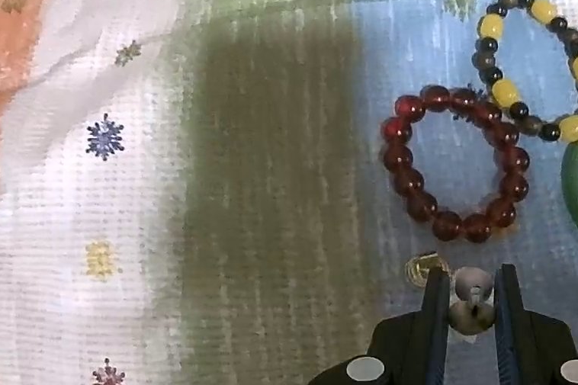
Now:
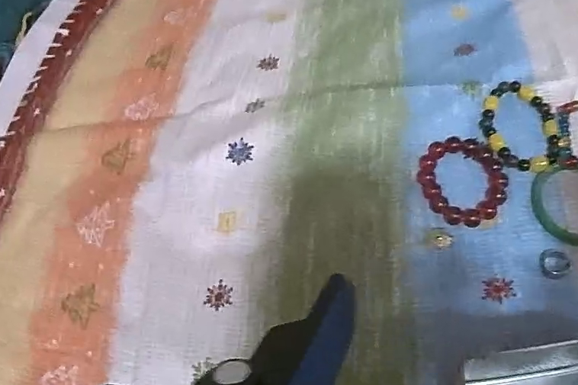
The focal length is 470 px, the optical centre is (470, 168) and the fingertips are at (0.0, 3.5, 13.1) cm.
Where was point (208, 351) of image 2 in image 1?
out of view
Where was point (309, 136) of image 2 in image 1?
[206, 97]
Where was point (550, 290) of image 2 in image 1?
out of view
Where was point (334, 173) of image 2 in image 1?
[247, 161]
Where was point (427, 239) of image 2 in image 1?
[408, 272]
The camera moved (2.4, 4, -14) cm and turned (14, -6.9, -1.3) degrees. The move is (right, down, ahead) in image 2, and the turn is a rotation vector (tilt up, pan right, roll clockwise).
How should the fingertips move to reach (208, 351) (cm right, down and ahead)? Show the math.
In image 1: out of view, so can't triangulate
Depth ≈ 24.9 cm
Right of the camera ≈ -16.7 cm
Down from the camera ≈ 11.6 cm
From the fingertips = (right, down, depth) - fingertips = (-16.7, 11.6, 24.9) - (0.0, 3.5, 13.1) = (-16.7, 8.1, 11.8) cm
Would the fingertips close on that exact spot? no
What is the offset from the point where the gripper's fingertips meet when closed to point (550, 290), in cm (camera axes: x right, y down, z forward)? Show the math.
In image 1: out of view, so can't triangulate
Depth ≈ 30.2 cm
Right of the camera ≈ 5.4 cm
Down from the camera ≈ 8.1 cm
From the fingertips = (right, down, depth) - fingertips = (5.4, 8.1, 30.2) - (0.0, 3.5, 13.1) = (5.4, 4.6, 17.1) cm
Would the fingertips close on that exact spot? no
